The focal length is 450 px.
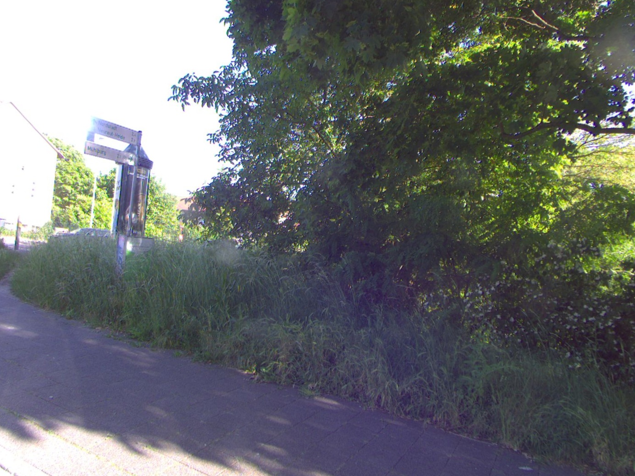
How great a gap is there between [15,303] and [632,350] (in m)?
9.48

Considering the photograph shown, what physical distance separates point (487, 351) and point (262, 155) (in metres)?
6.60

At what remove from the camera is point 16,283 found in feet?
25.7

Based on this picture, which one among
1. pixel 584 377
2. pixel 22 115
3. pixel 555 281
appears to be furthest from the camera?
pixel 22 115

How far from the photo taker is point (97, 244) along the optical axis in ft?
30.6

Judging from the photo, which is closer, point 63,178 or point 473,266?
point 473,266

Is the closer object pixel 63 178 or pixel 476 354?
pixel 476 354

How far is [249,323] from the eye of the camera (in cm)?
594

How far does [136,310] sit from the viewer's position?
6.35 m

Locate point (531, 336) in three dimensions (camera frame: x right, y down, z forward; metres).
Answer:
(3.01, 1.36, 6.64)

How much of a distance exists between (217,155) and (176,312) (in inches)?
202

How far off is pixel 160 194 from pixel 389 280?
39.7m

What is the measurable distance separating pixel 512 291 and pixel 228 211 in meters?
6.71

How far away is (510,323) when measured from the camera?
6.84m

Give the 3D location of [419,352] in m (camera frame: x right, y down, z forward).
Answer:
(1.23, 1.35, 5.58)

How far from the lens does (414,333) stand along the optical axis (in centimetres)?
603

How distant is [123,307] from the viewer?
6531mm

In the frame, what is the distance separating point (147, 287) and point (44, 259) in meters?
3.58

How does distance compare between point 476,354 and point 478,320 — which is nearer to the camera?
point 476,354

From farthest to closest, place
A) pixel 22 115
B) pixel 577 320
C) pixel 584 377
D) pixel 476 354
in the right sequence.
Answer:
pixel 22 115 > pixel 577 320 > pixel 476 354 > pixel 584 377

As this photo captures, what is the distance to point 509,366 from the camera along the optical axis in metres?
4.23

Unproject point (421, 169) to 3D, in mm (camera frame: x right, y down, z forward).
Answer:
(1431, -926, 6539)

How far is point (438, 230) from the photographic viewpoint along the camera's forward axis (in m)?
7.44
